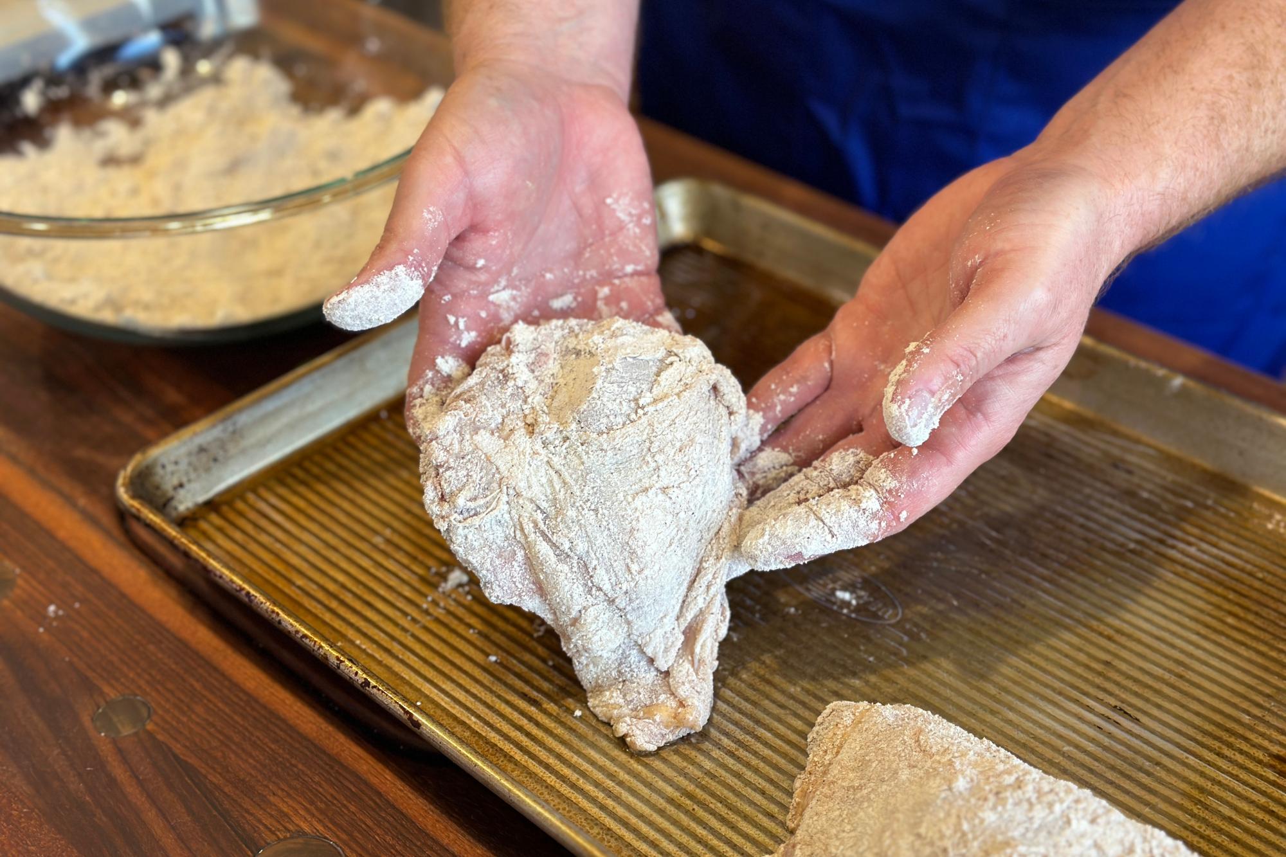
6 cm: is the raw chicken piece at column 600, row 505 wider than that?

yep

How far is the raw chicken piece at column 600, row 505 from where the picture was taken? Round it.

46 cm

